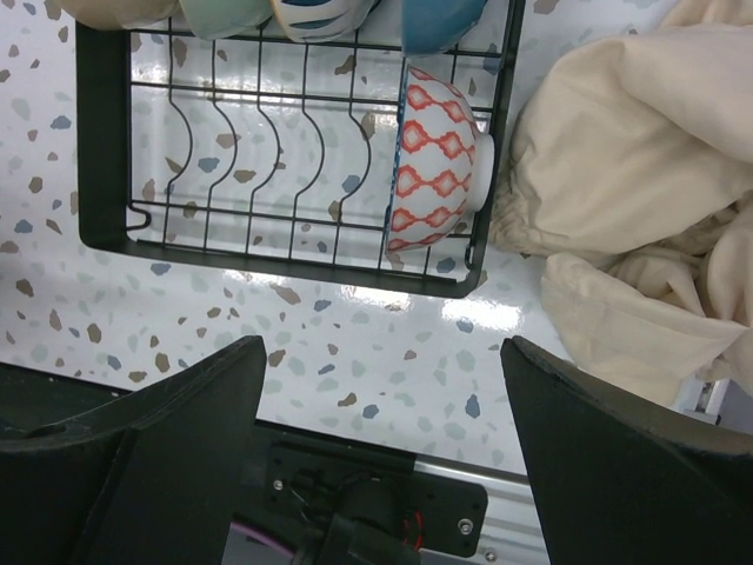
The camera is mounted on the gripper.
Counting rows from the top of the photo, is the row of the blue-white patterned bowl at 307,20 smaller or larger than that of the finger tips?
The row number is smaller for the blue-white patterned bowl at 307,20.
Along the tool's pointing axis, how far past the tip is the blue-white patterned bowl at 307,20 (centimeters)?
20.9 cm in the pointing direction.
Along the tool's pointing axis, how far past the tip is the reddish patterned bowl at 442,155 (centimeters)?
13.1 cm in the pointing direction.
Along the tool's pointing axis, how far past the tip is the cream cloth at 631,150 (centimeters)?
16.4 cm in the pointing direction.
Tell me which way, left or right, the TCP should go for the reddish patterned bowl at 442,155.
For the reddish patterned bowl at 442,155, it's right.
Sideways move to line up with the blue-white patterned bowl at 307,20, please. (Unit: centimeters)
From here, 4.4 cm to the left.
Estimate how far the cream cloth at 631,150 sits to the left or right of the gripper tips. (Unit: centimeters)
15.1 cm to the right, approximately.
